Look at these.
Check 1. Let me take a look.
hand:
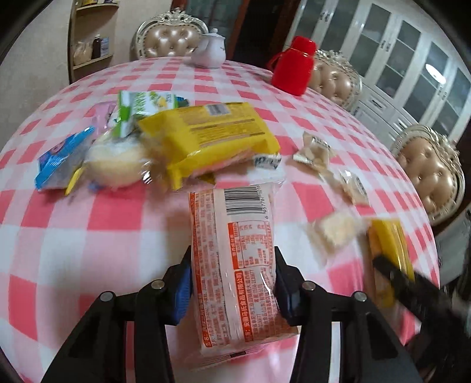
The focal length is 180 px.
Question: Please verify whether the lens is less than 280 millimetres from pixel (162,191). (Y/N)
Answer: Y

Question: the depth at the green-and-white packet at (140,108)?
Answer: 129 millimetres

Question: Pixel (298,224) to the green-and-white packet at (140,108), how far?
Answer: 184 millimetres

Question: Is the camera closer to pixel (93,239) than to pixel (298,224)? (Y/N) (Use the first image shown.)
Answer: Y

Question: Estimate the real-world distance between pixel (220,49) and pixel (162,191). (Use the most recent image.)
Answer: 584 millimetres

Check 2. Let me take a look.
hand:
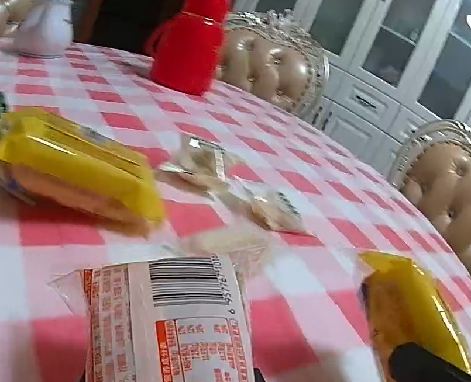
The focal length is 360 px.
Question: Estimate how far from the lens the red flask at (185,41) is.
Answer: 669 millimetres

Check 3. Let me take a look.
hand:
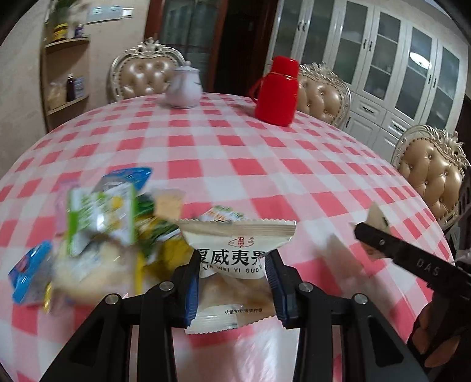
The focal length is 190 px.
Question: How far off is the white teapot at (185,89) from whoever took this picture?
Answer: 497 millimetres

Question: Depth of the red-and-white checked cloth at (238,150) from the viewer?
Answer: 367 millimetres

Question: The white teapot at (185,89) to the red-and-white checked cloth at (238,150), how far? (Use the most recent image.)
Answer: 308 millimetres

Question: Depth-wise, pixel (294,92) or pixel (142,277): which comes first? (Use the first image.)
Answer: Pixel (142,277)

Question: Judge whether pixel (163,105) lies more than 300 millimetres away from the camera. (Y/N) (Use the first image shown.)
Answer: N

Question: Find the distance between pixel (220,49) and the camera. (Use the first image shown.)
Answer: 453 millimetres

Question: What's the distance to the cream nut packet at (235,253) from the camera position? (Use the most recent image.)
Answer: 93 millimetres

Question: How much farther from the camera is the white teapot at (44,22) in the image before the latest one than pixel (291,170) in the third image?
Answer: 237 millimetres

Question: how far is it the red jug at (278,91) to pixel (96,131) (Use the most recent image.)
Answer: 520 millimetres

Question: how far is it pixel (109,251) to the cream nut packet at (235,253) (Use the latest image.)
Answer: 107 millimetres

